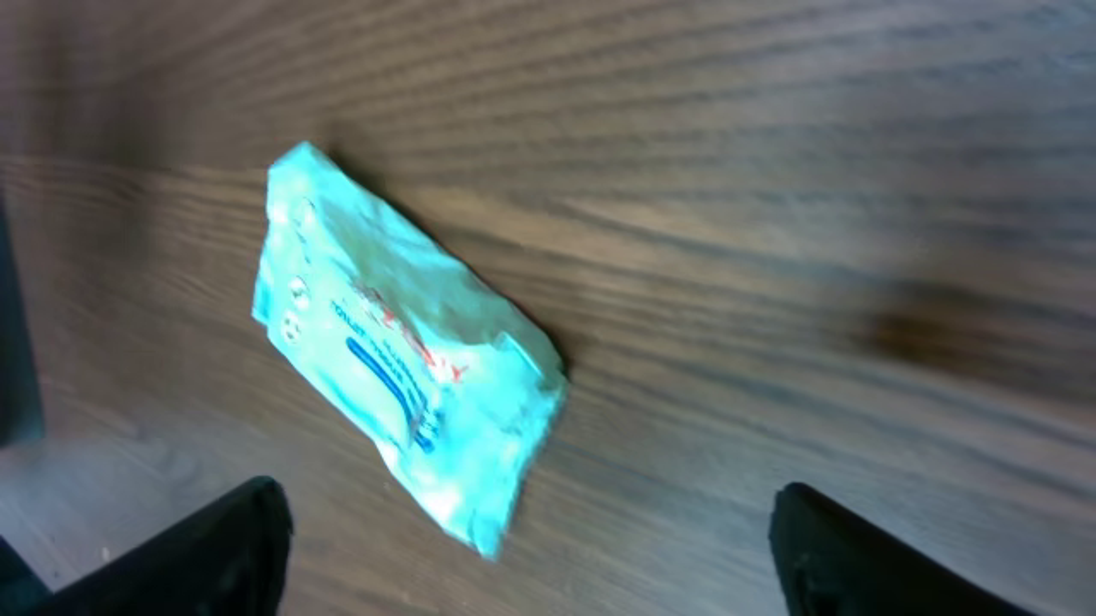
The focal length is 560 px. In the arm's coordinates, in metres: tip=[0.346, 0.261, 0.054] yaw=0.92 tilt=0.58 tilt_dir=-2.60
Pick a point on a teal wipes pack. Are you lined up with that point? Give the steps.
Teal wipes pack: at (416, 349)
Spot straight below the gripper: (664, 394)
Offset right in the picture ≈ -0.062 m
Offset up in the picture ≈ 0.008 m
Picture right, in the arm's axes = (cos(yaw), sin(yaw)) = (cos(0.92), sin(0.92)) = (0.606, 0.796)
Picture up, in the arm's axes = (-sin(yaw), cos(yaw)) = (-0.796, 0.606)
Move = offset right * picture right + offset up * picture up = -0.062 * (0.606, 0.796) + 0.008 * (-0.796, 0.606) = (-0.044, -0.045) m
New position = tip + move = (0.346, 0.261) + (-0.044, -0.045) = (0.302, 0.216) m
Length of the move = sqrt((-0.044)^2 + (-0.045)^2) = 0.063 m
Lined up (within 0.02 m)? 0.063 >= 0.02, so no
